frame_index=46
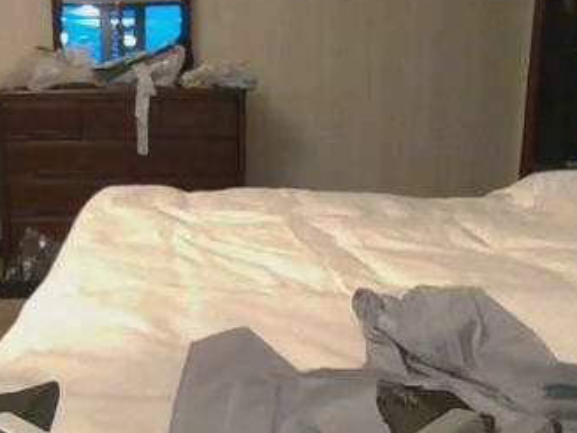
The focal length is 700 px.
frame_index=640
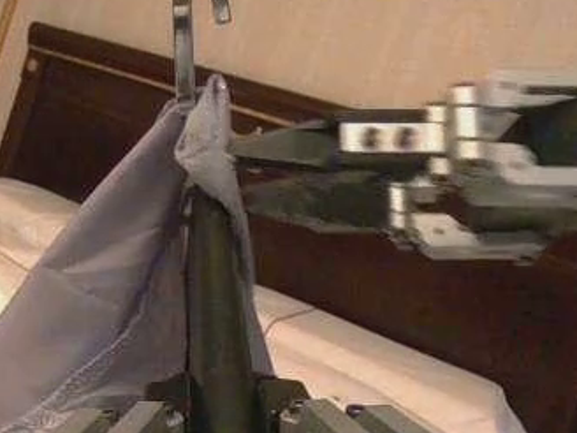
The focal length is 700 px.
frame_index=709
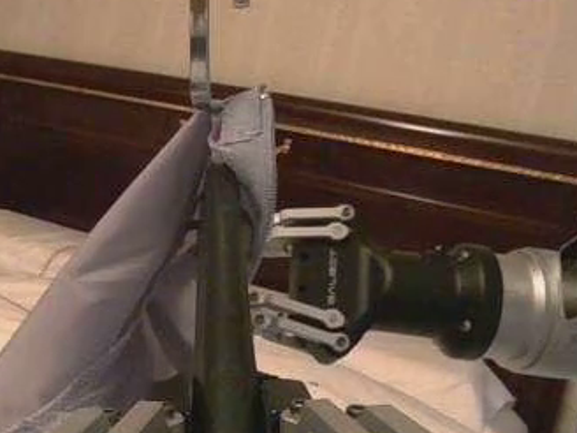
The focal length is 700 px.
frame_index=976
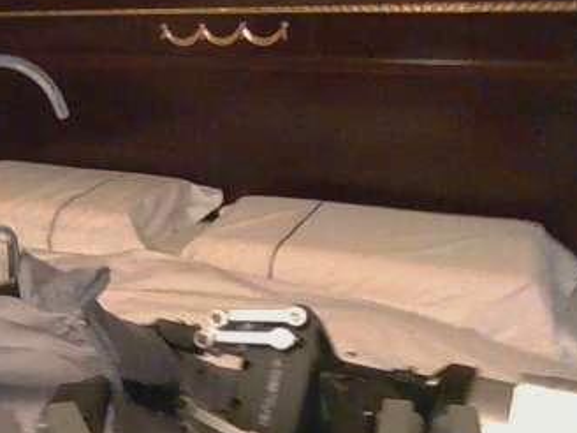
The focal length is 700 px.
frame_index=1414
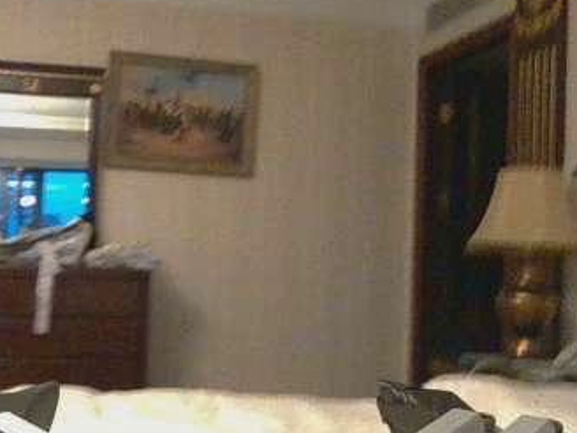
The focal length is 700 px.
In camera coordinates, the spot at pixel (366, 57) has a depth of 13.5ft.
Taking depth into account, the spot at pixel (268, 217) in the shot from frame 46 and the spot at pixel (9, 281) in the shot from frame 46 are 6.2ft apart.
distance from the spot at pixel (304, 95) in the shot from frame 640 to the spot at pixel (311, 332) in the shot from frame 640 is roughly 2.4ft
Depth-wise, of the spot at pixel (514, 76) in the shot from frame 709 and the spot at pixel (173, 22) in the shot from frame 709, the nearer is the spot at pixel (514, 76) in the shot from frame 709.
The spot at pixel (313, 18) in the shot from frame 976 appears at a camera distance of 5.4ft.
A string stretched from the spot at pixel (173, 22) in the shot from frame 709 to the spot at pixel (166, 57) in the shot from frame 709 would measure 0.4ft.
